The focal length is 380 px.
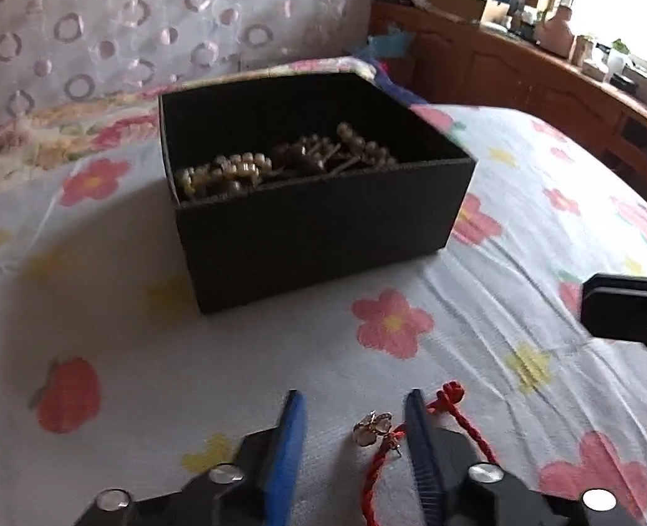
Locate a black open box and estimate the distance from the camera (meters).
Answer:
(319, 230), 0.150 meters

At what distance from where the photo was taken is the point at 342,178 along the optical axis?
136mm

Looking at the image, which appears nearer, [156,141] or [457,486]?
[457,486]

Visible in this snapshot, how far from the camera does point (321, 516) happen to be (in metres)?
0.103

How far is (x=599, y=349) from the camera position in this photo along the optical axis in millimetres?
156

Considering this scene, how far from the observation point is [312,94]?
0.763 feet

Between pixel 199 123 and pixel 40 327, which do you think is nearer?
pixel 40 327

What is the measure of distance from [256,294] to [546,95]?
1.461m

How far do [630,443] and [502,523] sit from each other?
0.128 m

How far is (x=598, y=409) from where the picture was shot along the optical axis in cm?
13.1

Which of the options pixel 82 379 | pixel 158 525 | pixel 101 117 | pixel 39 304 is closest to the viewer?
pixel 158 525

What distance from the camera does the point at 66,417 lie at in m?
0.118

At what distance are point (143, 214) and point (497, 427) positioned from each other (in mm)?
210

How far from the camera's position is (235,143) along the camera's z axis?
0.754 feet

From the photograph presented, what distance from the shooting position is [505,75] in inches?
50.98

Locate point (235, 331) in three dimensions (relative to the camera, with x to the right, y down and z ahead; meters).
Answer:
(-0.037, 0.027, 0.153)

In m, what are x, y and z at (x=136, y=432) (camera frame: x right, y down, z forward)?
(-0.070, 0.059, 0.118)

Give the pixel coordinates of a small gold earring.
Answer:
(372,427)

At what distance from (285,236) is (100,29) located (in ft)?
6.369

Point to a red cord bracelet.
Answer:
(376, 505)
